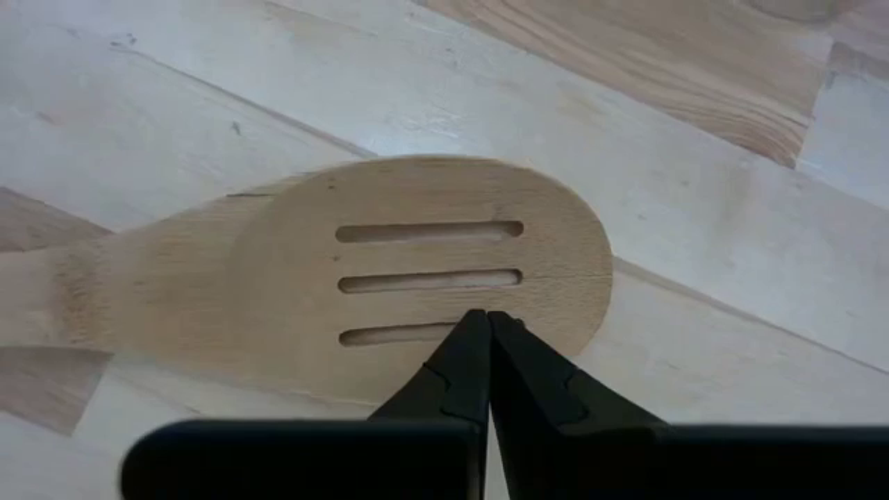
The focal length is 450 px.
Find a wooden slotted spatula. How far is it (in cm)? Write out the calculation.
Pixel: (297, 286)
Edge pixels: (88, 348), (600, 226)
Apparent span = √((600 − 88)² + (348 − 226)²) = 526 px
Physical span ≈ 12.2 cm
Distance = focal length × physical span ÷ apparent span = 450 × 12.2 ÷ 526 = 10.4 cm
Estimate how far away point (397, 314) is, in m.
0.11
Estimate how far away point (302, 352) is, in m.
0.10
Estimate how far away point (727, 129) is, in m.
0.13
